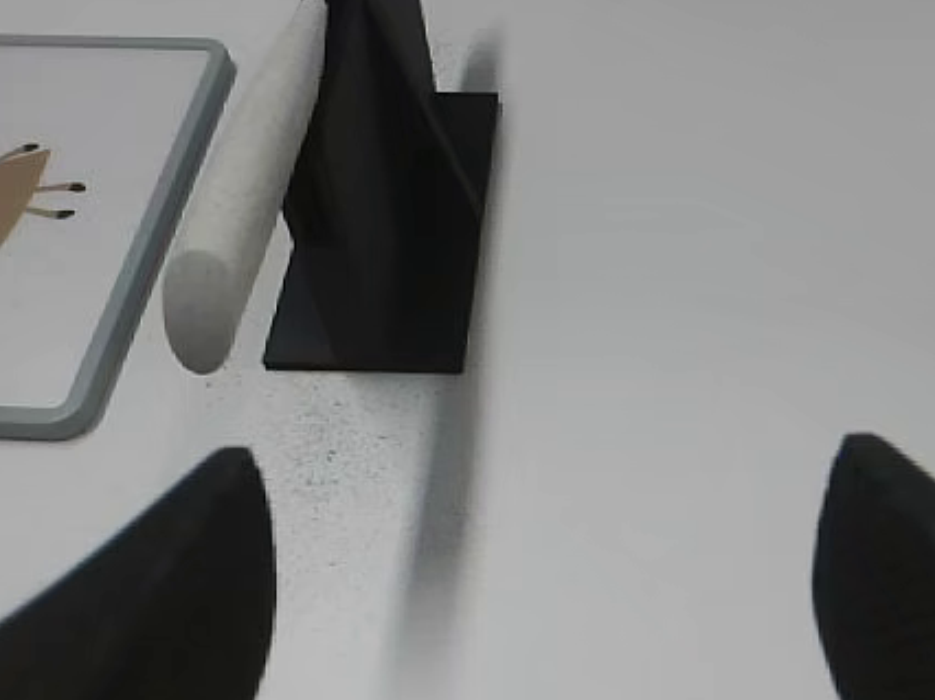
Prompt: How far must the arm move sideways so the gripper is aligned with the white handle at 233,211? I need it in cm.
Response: 7.5 cm left

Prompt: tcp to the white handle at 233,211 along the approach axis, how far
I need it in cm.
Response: 15.4 cm

